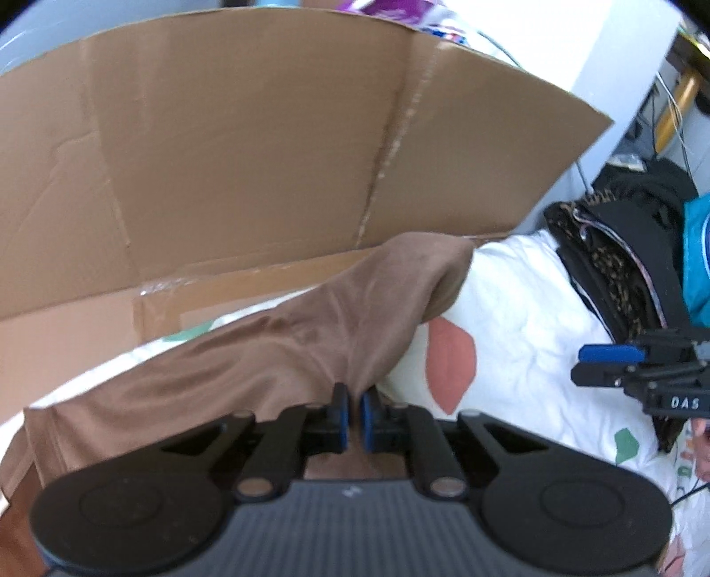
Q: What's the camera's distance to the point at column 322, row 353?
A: about 20.1 cm
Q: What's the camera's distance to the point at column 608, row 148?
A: about 32.8 cm
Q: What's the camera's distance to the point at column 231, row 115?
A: about 17.1 cm
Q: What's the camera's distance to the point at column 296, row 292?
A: about 26.6 cm
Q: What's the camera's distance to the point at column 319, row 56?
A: about 15.6 cm
